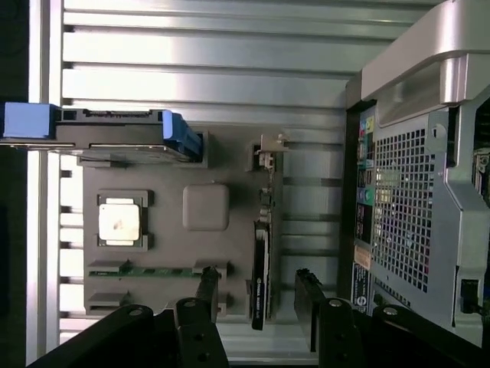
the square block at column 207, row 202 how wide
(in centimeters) 2.9 cm
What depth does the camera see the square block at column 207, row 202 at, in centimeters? 19.0 cm
